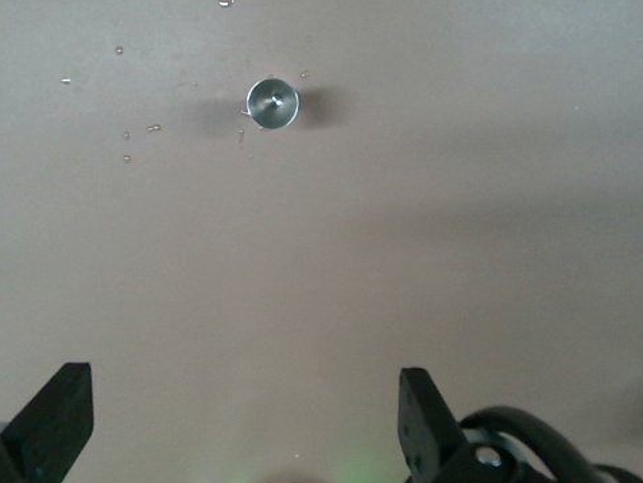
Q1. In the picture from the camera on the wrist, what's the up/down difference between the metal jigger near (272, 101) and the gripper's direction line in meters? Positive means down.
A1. -0.122

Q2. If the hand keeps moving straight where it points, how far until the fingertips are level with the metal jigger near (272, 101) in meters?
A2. 0.351

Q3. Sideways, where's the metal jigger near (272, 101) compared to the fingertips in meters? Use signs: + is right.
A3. 0.004

